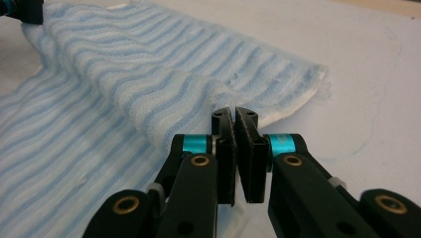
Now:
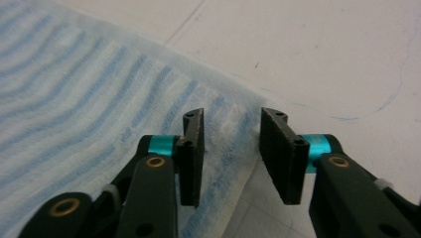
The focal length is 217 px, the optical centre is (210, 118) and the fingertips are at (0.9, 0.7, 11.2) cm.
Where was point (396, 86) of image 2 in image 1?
[368, 136]
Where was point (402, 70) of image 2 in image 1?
[373, 124]
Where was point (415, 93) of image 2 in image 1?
[383, 142]
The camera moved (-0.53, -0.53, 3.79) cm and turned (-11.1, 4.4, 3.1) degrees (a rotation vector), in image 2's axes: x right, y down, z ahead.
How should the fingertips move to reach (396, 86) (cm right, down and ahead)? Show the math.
Match in image 1: (368, 136)
Lens distortion: small
Corrected for the turn = (368, 136) rotated by (11.1, -4.4, -3.1) degrees = (344, 86)
Shift in x = 344 − 396 = -52 px
Pixels from centre = 344 − 210 = 134 px
Depth = (focal length × move right − pixels from centre × move ahead) / shift = (217 × (-0.53) − 134 × 3.79) / (-52) = (-115.01 − 507.86) / (-52) = -622.87 / (-52) = 12.0 cm
Right of the camera = (x − centre x) × depth / focal length = (396 − 210) × 12.0 / 217 = 10.3 cm
Down from the camera = (y − centre y) × depth / focal length = (86 − 118) × 12.0 / 217 = -1.8 cm
Offset = (right, down, depth) − fingertips = (10.3, -1.8, 12.0) − (0.9, 0.7, 11.2) = (9.4, -2.5, 0.8) cm
Between the fingers? no
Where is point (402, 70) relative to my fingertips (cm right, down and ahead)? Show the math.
Match in image 1: (373, 124)
Lens distortion: small
Corrected for the turn = (373, 124) rotated by (11.1, -4.4, -3.1) degrees = (350, 74)
Shift in x = 350 − 402 = -52 px
Pixels from centre = 350 − 210 = 140 px
Depth = (focal length × move right − pixels from centre × move ahead) / shift = (217 × (-0.53) − 140 × 3.79) / (-52) = (-115.01 − 530.6) / (-52) = -645.61 / (-52) = 12.4 cm
Right of the camera = (x − centre x) × depth / focal length = (402 − 210) × 12.4 / 217 = 11.0 cm
Down from the camera = (y − centre y) × depth / focal length = (70 − 118) × 12.4 / 217 = -2.7 cm
Offset = (right, down, depth) − fingertips = (11.0, -2.7, 12.4) − (0.9, 0.7, 11.2) = (10.1, -3.4, 1.2) cm
Between the fingers? no
